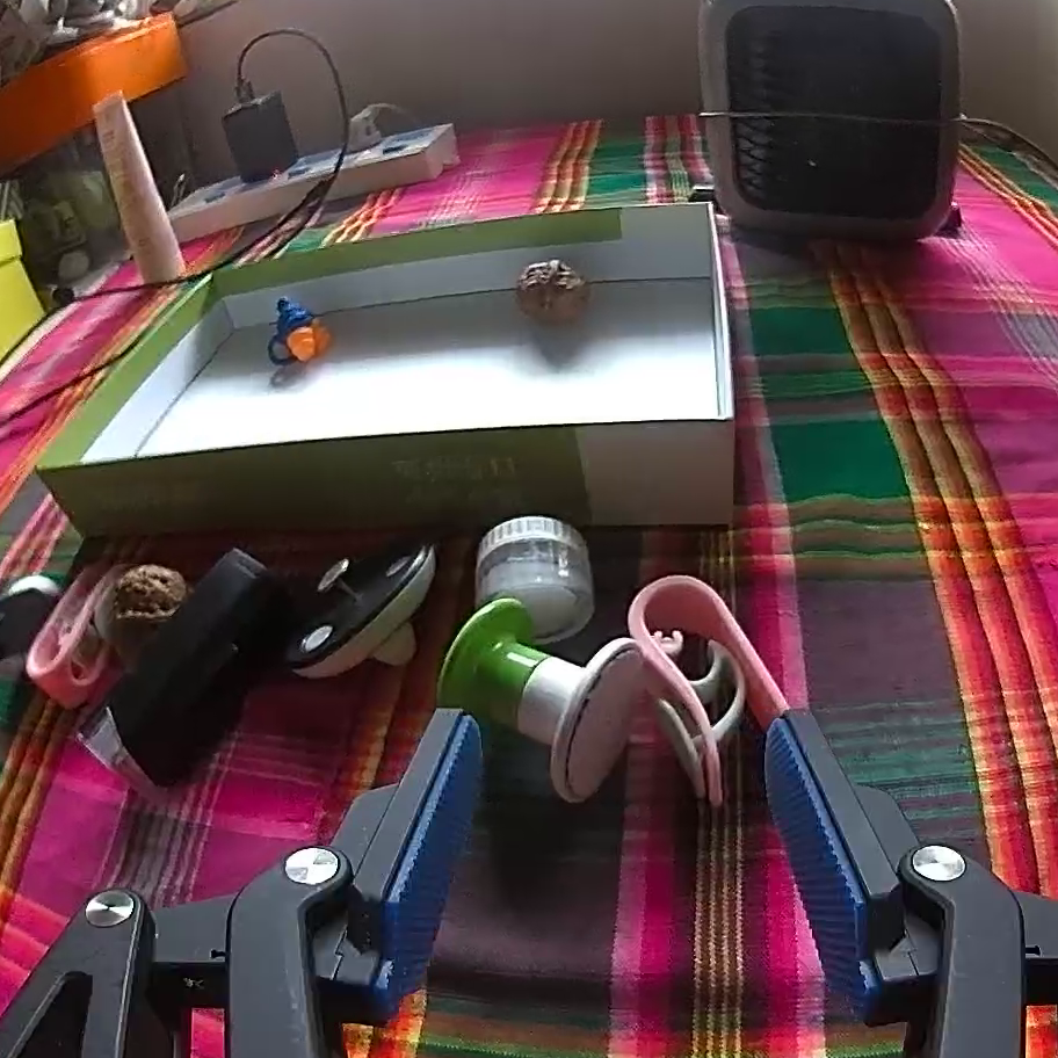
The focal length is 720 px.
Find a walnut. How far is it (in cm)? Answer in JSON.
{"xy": [553, 295], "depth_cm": 25.3}
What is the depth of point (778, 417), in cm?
21.8
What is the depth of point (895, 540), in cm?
18.0
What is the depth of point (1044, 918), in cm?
6.6
